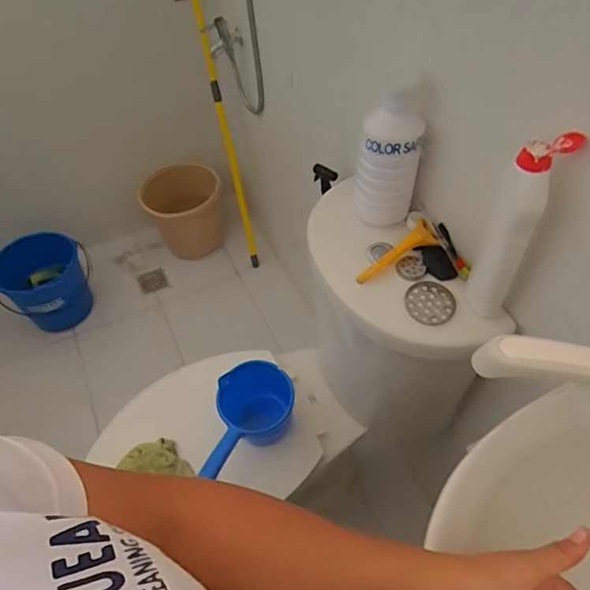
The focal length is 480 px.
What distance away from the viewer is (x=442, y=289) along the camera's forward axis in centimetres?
70.8

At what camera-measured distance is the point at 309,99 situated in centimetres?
130.5

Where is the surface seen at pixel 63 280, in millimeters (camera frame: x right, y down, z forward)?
(-749, -47, 1546)

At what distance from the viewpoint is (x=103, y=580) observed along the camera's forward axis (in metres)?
0.195

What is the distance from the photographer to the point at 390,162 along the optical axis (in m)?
0.698

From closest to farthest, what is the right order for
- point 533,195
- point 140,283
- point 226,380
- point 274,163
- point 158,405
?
point 533,195 → point 226,380 → point 158,405 → point 274,163 → point 140,283

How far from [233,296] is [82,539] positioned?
1.617 m

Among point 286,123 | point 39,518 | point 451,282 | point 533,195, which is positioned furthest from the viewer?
point 286,123

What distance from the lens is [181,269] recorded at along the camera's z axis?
5.886ft

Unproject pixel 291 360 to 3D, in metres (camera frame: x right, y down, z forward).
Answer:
(-0.008, 0.151, 1.111)

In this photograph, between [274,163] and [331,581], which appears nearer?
[331,581]

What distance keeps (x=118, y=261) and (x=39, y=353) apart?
42.5 cm

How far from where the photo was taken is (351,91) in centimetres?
127.1

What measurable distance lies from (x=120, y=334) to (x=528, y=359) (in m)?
1.493

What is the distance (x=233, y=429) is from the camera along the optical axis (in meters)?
0.837

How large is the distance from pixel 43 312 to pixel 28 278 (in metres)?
0.146

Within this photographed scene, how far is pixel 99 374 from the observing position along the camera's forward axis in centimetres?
165.6

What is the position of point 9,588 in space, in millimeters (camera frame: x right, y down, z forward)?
(-101, 103, 168)

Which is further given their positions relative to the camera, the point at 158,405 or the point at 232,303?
the point at 232,303

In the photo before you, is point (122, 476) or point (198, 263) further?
point (198, 263)

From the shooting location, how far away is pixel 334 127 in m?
1.388

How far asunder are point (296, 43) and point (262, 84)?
0.687 feet

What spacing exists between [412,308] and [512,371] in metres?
0.336
